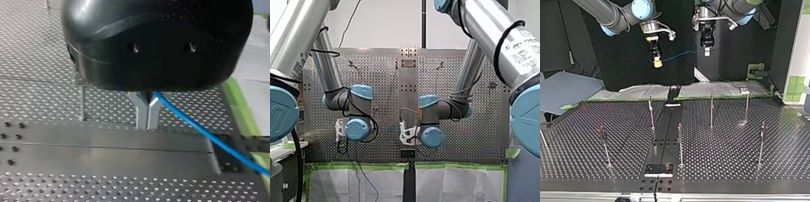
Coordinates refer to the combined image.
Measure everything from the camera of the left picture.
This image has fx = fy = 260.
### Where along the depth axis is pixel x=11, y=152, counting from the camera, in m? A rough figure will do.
0.50

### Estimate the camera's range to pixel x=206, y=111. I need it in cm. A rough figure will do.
65

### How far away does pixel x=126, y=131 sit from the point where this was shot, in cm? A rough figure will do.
57

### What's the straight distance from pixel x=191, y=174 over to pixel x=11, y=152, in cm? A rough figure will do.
36

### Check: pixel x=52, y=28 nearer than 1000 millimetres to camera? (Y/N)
Y.

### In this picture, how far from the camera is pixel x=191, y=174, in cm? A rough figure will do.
52

